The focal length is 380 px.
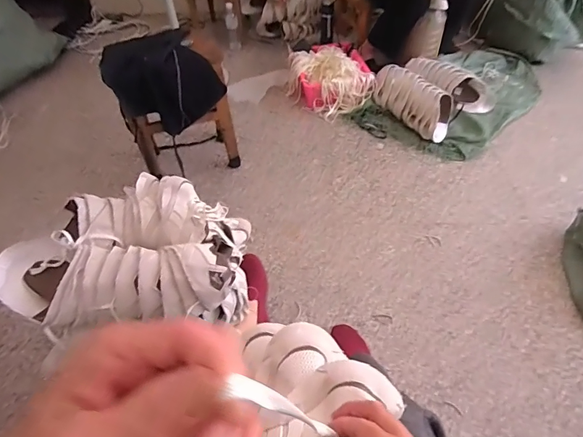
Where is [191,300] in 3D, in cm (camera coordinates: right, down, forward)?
(-17.8, 14.7, 67.9)

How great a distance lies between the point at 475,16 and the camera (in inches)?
74.20

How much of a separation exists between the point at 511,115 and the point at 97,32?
80.02 inches

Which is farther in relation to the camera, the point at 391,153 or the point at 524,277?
the point at 391,153

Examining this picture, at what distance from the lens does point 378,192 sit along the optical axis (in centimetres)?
128.4

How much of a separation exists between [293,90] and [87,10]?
1312 mm

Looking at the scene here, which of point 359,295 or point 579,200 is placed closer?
point 359,295

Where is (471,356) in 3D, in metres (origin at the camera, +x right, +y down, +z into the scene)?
(0.435, 0.334, 0.920)

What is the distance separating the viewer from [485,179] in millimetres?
1311

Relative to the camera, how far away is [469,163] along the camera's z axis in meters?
1.367

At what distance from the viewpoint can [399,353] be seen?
3.048 feet

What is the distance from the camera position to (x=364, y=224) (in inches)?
47.22

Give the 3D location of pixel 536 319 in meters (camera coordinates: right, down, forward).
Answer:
(0.629, 0.259, 0.975)

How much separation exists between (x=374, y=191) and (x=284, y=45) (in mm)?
1085

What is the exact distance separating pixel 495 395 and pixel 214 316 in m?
0.657

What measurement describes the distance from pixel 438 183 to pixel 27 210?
1.319 metres

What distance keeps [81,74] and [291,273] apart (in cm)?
132.4

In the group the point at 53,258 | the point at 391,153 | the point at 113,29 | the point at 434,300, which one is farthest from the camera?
the point at 113,29

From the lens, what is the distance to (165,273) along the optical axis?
66.6 centimetres

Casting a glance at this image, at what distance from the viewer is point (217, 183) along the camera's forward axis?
1317 mm

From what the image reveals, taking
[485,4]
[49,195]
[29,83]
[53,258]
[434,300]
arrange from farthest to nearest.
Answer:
1. [485,4]
2. [29,83]
3. [49,195]
4. [434,300]
5. [53,258]

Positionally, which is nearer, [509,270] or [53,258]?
[53,258]

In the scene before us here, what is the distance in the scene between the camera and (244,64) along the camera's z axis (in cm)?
181.5
